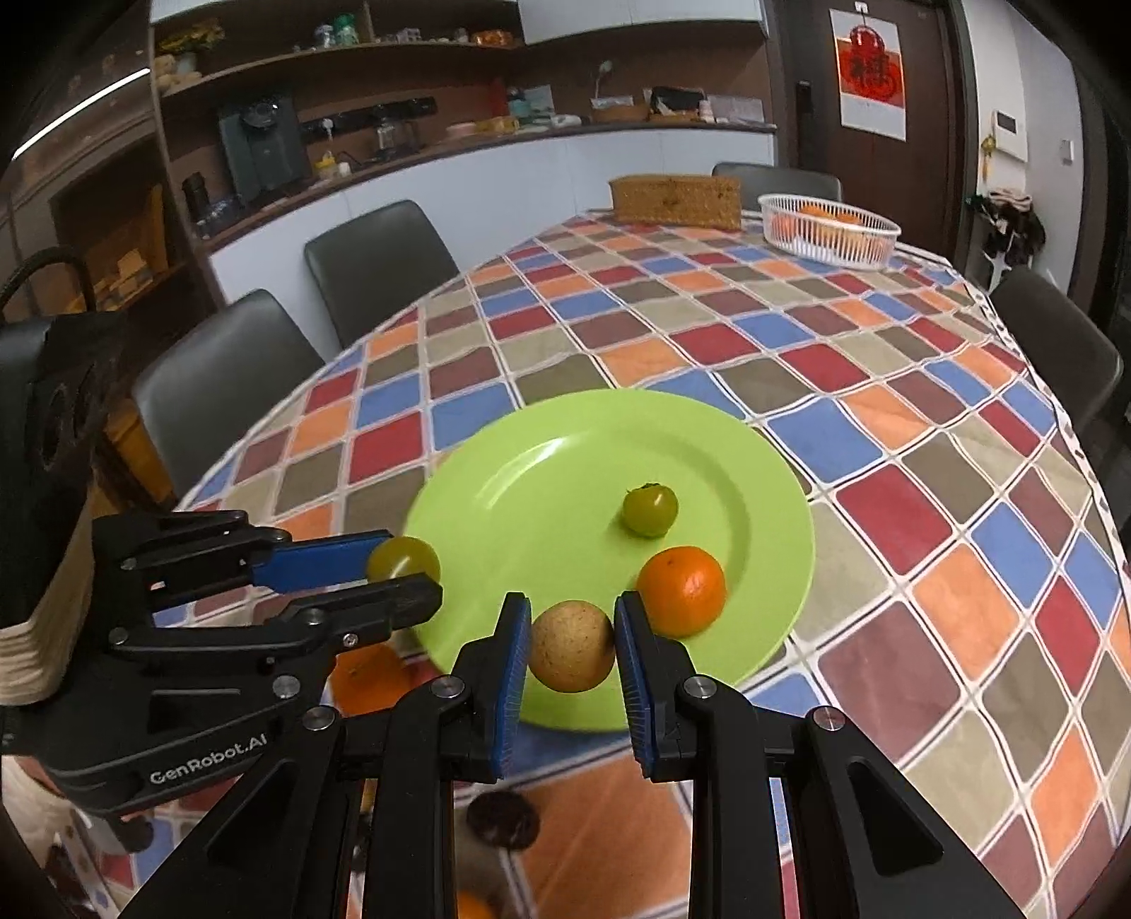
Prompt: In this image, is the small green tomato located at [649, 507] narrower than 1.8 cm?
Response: No.

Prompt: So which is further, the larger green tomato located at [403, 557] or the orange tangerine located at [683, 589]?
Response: The orange tangerine.

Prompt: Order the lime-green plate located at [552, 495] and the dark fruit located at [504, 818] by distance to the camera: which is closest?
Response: The dark fruit.

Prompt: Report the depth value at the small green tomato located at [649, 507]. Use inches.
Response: About 8.5 in.

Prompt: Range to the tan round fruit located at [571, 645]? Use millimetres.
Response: About 115 mm.

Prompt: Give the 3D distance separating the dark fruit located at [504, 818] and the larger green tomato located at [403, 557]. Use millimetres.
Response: About 105 mm.

